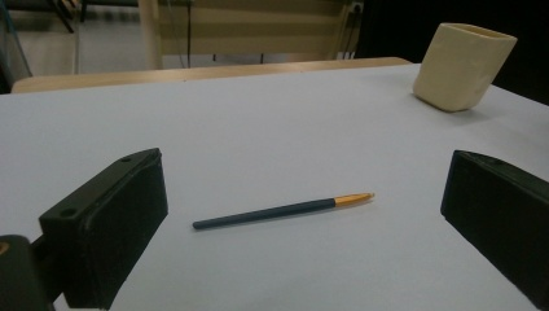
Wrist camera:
Q1. What does the cup measure across in millimeters?
A1. 102

Q2. i need the depth for the pen
(Unit: millimeters)
A2. 213

